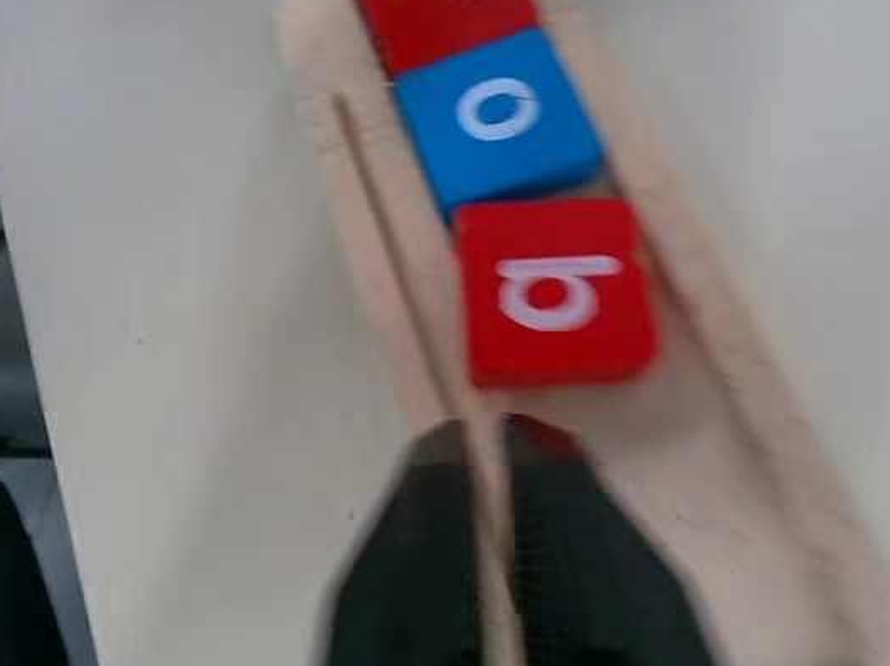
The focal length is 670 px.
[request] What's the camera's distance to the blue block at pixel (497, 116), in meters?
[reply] 0.123 meters
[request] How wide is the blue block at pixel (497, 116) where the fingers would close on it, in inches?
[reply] 1.2 inches
